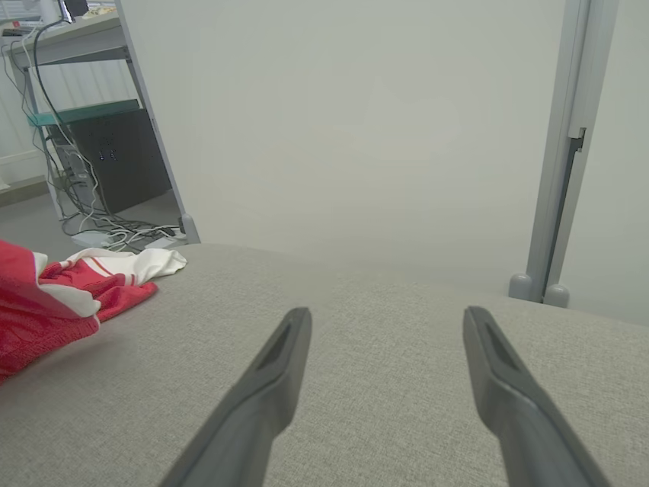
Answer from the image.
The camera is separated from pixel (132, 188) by 88.7 inches.
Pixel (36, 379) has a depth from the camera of 14.4 inches.
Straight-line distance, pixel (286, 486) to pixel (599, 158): 22.9 inches.
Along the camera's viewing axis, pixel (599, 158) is 20.1 inches out.
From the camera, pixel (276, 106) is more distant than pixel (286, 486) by 24.9 inches.
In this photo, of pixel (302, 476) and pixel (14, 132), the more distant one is pixel (14, 132).
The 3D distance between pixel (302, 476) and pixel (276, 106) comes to 30.2 inches.
